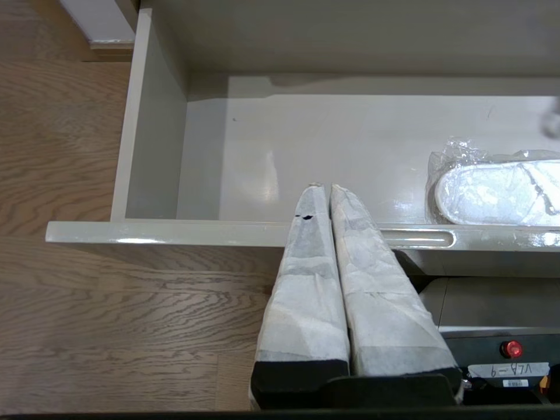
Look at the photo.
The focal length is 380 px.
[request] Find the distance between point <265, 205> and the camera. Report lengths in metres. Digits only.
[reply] 0.548
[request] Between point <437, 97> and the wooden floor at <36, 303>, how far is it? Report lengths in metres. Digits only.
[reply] 0.990
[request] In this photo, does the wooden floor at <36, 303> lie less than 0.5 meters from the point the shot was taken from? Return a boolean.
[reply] false
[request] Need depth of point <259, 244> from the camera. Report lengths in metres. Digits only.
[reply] 0.315
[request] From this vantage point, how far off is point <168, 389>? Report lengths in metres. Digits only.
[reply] 0.863
